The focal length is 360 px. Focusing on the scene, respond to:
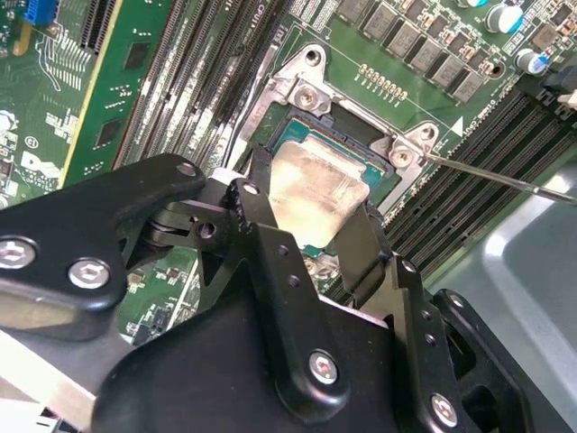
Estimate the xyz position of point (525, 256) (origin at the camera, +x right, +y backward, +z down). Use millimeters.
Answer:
(107, -159, 19)

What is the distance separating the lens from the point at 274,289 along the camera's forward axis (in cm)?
7.3

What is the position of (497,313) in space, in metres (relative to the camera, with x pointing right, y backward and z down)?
(0.092, -0.156, 0.043)

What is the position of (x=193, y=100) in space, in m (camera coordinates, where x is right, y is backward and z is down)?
(-0.036, -0.136, -0.044)

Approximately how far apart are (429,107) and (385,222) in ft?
0.181

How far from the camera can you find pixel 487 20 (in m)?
0.122

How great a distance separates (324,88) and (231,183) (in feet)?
0.169

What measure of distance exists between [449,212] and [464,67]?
6.5 centimetres

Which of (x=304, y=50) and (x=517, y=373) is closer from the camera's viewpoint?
(x=517, y=373)

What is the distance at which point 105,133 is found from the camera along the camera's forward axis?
125 millimetres

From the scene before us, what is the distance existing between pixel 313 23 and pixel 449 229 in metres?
0.111

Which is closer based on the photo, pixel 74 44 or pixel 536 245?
pixel 74 44

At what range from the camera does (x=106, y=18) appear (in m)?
0.113

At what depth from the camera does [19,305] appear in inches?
2.11

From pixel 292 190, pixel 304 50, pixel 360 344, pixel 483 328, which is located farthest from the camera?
pixel 292 190

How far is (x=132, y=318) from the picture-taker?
208 millimetres

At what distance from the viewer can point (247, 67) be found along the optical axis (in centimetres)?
13.0

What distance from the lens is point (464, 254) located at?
0.593 ft

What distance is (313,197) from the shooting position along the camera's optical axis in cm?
14.8

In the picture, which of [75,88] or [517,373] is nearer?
[517,373]

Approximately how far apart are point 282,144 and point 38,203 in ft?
0.292

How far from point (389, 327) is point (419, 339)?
0.033 ft

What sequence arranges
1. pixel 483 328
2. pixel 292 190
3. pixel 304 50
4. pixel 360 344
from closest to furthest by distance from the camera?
1. pixel 360 344
2. pixel 483 328
3. pixel 304 50
4. pixel 292 190
